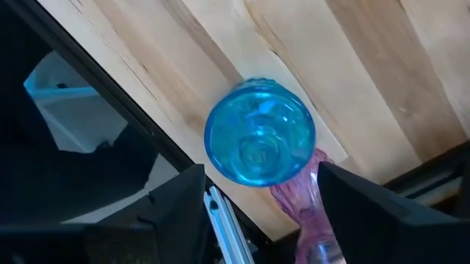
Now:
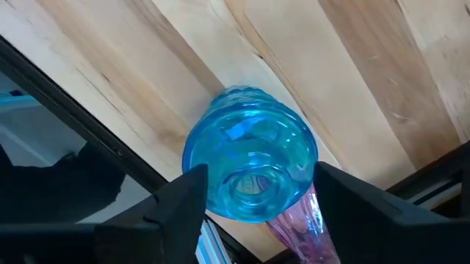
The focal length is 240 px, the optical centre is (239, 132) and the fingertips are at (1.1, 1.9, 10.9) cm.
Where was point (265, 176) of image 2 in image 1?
[269, 145]
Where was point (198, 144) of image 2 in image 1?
[217, 120]
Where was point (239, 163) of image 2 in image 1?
[248, 133]
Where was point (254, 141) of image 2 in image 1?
[263, 118]
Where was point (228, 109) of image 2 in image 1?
[243, 91]
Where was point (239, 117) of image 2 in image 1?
[251, 98]
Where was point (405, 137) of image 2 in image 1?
[411, 131]
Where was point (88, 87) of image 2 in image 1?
[131, 76]
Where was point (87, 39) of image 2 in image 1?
[132, 36]
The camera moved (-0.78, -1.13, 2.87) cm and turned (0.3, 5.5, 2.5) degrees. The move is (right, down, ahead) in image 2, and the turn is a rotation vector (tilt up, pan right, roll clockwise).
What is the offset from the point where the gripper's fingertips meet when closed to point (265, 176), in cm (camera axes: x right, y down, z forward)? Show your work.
In image 1: (269, 145)
Lens distortion: small
Without the rotation = (269, 145) rotated by (-0.3, -5.5, -2.5) degrees = (246, 145)
Parallax in y = 145 - 176 = -31 px
Pixels from centre = 145 - 132 = 13 px
Depth = (focal length * move down - pixels from centre * move ahead) / parallax = (240 * (-1.13) - 13 * 2.87) / (-31) = (-271.2 - 37.31) / (-31) = -308.51 / (-31) = 10.0 cm
Right of the camera = (x - centre x) * depth / focal length = (265 - 239) * 10.0 / 240 = 1.1 cm
Down from the camera = (y - centre y) * depth / focal length = (176 - 132) * 10.0 / 240 = 1.8 cm
Offset = (right, down, depth) - fingertips = (1.1, 1.8, 10.0) - (1.1, 1.9, 10.9) = (0.0, -0.1, -0.9) cm
Is that point where the fingertips would close? yes
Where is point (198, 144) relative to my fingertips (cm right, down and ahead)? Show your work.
In image 1: (217, 120)
Lens distortion: small
Without the rotation = (217, 120) rotated by (-0.3, -5.5, -2.5) degrees = (193, 123)
Parallax in y = 123 - 144 = -21 px
Pixels from centre = 123 - 132 = -9 px
Depth = (focal length * move down - pixels from centre * move ahead) / parallax = (240 * (-1.13) - (-9) * 2.87) / (-21) = (-271.2 - (-25.83)) / (-21) = -245.37 / (-21) = 11.7 cm
Right of the camera = (x - centre x) * depth / focal length = (198 - 239) * 11.7 / 240 = -2.0 cm
Down from the camera = (y - centre y) * depth / focal length = (144 - 132) * 11.7 / 240 = 0.6 cm
Offset = (right, down, depth) - fingertips = (-2.0, 0.6, 11.7) - (1.1, 1.9, 10.9) = (-3.1, -1.3, 0.8) cm
Is that point where the fingertips would close? maybe
